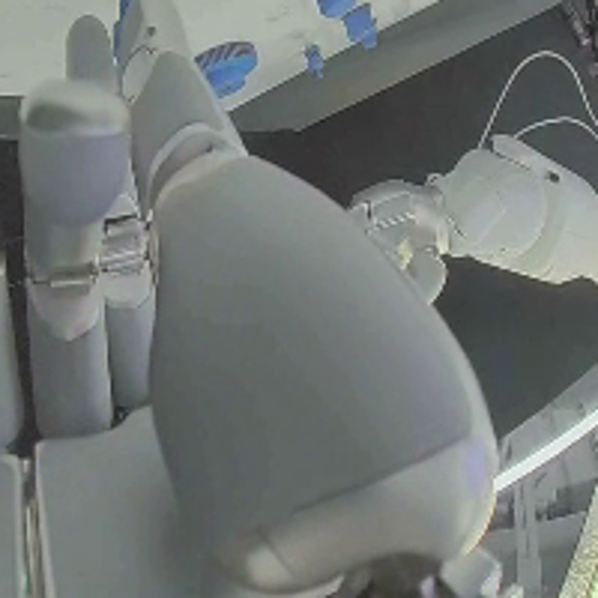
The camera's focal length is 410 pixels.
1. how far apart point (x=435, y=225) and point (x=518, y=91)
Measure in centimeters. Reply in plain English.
About 51.7 cm apart.
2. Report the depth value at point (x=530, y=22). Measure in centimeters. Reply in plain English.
The camera is 65.5 cm from point (x=530, y=22).
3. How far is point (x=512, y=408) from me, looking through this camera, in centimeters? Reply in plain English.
Roughly 110.2 cm.
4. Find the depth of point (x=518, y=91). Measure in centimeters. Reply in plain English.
About 70.0 cm from the camera.
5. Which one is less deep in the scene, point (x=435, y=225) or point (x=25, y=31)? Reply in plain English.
point (x=25, y=31)
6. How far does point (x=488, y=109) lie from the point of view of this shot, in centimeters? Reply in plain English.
Its depth is about 71.6 cm.
